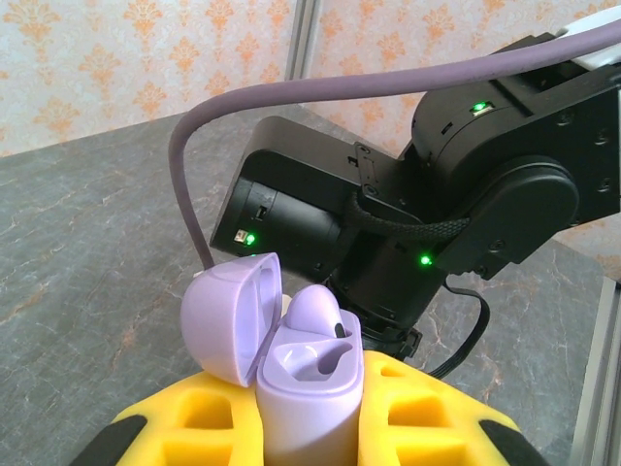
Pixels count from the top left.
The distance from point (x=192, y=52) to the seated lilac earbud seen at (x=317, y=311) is 0.67 metres.
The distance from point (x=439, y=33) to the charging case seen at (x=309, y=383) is 0.71 metres.
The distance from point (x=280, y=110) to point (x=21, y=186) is 0.47 metres.
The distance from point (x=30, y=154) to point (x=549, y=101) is 0.60 metres.
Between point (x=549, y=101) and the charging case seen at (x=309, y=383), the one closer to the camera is the charging case seen at (x=309, y=383).
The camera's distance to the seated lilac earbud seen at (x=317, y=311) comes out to 0.09 metres.
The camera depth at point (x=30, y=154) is 0.51 metres.
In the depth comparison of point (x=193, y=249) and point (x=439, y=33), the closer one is point (x=193, y=249).
